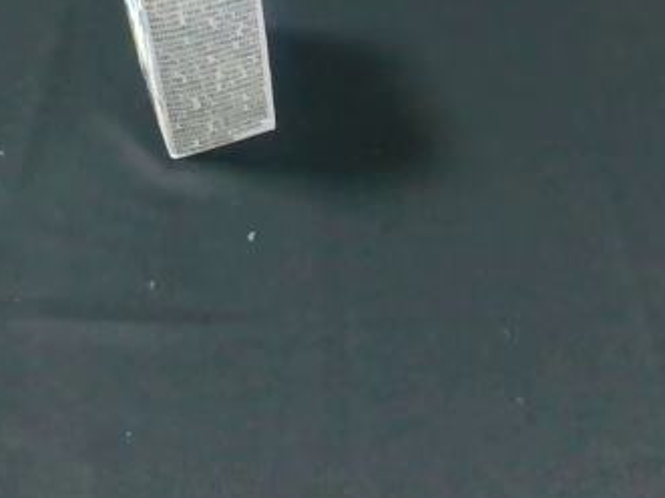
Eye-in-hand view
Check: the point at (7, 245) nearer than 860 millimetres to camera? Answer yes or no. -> yes
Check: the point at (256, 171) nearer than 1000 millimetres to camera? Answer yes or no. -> yes
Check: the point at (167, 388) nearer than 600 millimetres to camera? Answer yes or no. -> yes
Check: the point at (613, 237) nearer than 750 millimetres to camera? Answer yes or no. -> yes
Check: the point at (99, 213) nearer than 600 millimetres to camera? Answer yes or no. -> yes
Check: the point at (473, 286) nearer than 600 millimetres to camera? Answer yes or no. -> yes
